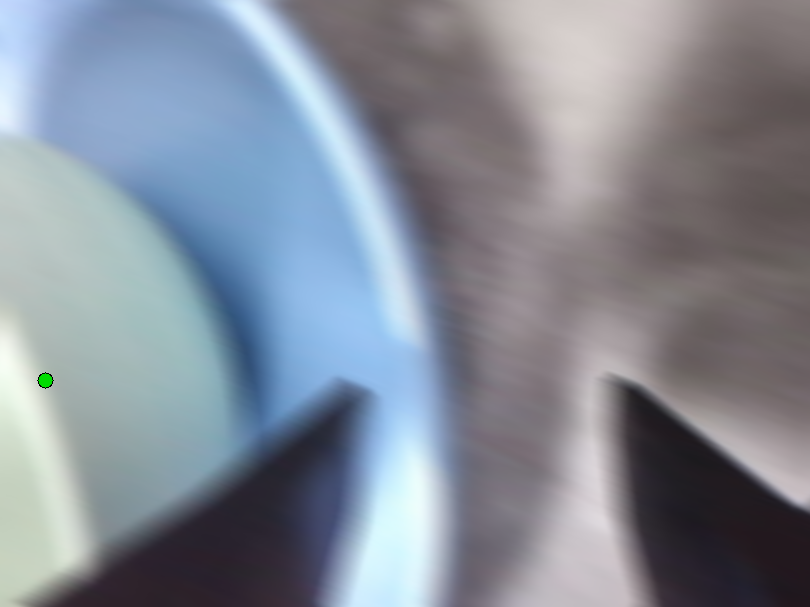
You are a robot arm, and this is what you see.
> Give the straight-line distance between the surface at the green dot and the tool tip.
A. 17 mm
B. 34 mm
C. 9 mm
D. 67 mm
D
